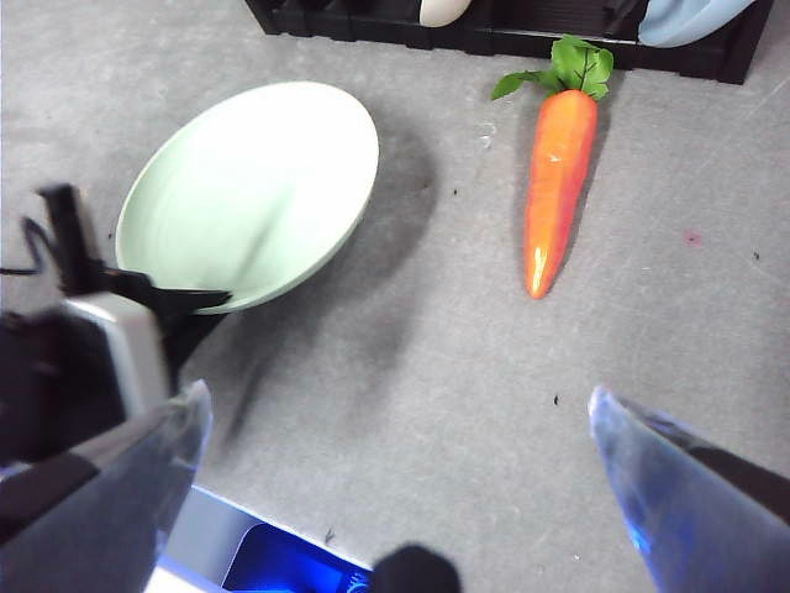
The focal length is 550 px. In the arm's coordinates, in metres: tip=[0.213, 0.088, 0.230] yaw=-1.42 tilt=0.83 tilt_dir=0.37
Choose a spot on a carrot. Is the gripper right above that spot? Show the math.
Carrot: pixel (556, 185)
Where the gripper would land: (486, 493)
Offset right in the picture ≈ 0.056 m
Offset up in the picture ≈ 0.179 m
Picture right, in the arm's axes = (cos(yaw), sin(yaw)) = (cos(-1.42), sin(-1.42)) = (0.150, -0.989)
Picture up, in the arm's axes = (-sin(yaw), cos(yaw)) = (0.989, 0.150)
Move = offset right × picture right + offset up × picture up = 0.056 × (0.150, -0.989) + 0.179 × (0.989, 0.150) = (0.185, -0.029) m
Goal = tip + move = (0.213, 0.088) + (0.185, -0.029) = (0.398, 0.059) m
Distance to move = √(0.185² + (-0.029)²) = 0.187 m
Lined up (within 0.02 m)? 0.187 ≥ 0.02, so no
